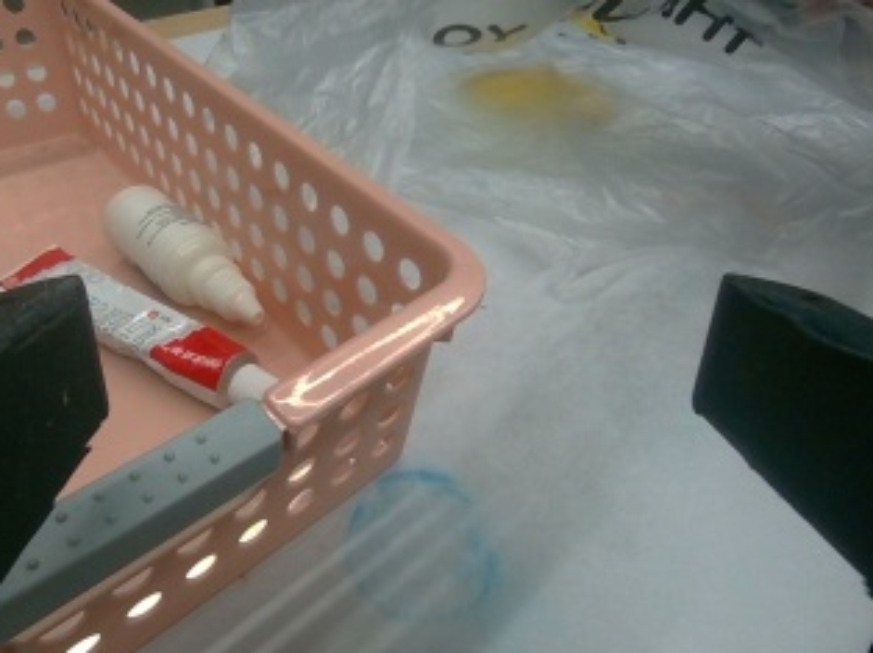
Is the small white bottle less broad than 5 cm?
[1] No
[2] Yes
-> [2] Yes
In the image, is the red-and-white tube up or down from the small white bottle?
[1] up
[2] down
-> [2] down
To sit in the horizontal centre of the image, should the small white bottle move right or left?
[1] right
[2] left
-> [1] right
